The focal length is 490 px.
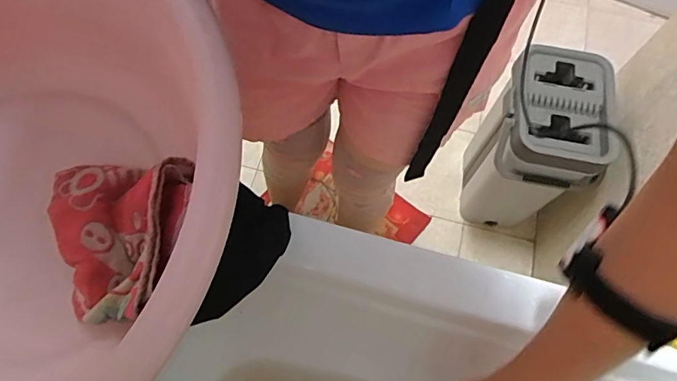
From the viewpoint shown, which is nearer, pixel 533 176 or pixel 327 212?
pixel 533 176

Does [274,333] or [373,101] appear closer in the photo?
[274,333]

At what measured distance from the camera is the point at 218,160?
0.243 meters

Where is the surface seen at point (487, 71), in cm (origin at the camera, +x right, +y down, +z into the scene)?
(15.8, -12.7, 53.2)

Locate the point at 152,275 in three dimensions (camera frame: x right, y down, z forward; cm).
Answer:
(-12.1, 5.5, 31.0)

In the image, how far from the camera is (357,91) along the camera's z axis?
24.17 inches

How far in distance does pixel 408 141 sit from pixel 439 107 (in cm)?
8.0

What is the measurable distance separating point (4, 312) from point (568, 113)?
1.015m

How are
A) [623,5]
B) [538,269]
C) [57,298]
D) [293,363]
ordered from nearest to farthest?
[57,298] → [293,363] → [538,269] → [623,5]

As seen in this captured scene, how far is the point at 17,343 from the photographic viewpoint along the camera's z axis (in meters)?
0.354

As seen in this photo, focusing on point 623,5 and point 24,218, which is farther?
point 623,5

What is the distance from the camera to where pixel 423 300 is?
0.461m

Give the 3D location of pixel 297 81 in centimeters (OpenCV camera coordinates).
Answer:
(-5.0, -13.2, 59.1)

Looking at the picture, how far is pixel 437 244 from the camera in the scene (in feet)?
4.226

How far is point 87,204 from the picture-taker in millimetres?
352

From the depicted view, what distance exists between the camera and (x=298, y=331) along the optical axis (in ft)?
1.742

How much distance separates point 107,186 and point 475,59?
1.191 ft

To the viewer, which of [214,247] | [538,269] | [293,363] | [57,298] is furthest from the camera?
[538,269]

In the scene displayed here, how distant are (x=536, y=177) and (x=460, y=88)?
573mm

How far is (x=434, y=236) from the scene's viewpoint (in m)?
1.289

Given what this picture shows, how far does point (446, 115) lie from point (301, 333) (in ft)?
0.977

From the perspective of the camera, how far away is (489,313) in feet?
1.490

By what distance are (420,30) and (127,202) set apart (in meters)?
0.291
